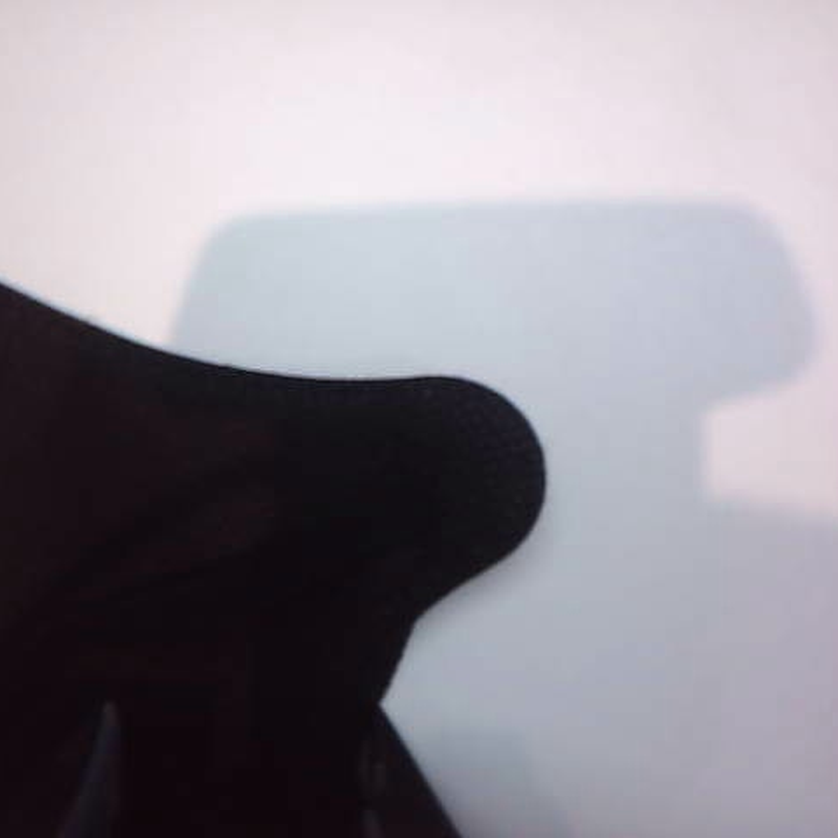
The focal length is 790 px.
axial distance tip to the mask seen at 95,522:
2 cm
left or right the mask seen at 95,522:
Left
